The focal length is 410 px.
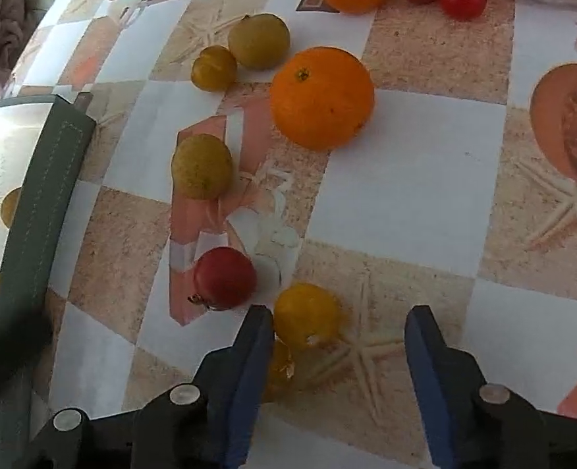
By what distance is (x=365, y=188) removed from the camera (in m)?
0.14

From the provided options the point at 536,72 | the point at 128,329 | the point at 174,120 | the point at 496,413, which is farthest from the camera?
the point at 174,120

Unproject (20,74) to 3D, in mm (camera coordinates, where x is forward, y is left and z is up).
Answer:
(304, 263, 147)

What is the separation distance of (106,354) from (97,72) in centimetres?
18.8

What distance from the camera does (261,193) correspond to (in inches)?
6.44

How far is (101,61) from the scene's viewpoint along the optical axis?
25.0 cm

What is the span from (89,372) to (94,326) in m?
0.02

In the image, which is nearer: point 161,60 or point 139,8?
point 161,60

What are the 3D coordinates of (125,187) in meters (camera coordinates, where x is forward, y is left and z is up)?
(0.200, 0.086, 0.024)

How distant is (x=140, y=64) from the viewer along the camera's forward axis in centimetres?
22.5

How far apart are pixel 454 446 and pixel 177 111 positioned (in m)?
0.19

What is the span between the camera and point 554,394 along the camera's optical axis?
10.1 cm

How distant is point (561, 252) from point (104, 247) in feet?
0.67

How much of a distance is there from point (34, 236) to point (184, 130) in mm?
108

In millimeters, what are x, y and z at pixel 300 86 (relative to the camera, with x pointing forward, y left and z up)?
(132, -3, 50)

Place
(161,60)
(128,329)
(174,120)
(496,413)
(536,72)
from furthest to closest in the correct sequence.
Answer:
(161,60) > (174,120) > (128,329) > (536,72) > (496,413)

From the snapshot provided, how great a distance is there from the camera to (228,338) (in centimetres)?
15.4

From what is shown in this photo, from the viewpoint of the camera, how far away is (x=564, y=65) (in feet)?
0.40

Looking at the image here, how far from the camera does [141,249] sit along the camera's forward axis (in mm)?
184

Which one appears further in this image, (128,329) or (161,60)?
(161,60)

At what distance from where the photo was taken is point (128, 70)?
0.751 feet

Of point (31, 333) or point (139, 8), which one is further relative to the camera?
point (139, 8)

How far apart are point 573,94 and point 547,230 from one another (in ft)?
0.19
